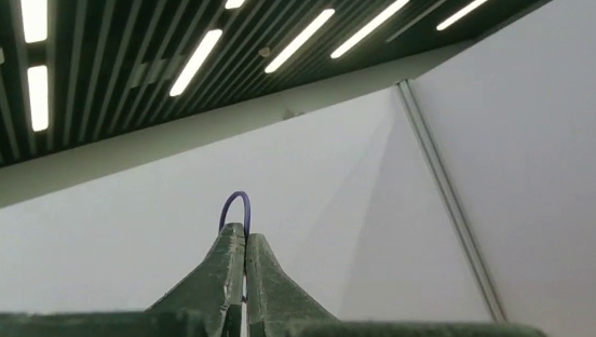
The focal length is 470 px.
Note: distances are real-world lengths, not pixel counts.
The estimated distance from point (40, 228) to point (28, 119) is 2.77 m.
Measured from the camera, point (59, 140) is 3.53 m away.
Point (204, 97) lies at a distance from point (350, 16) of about 1.37 m.
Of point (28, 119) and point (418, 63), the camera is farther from point (418, 63).
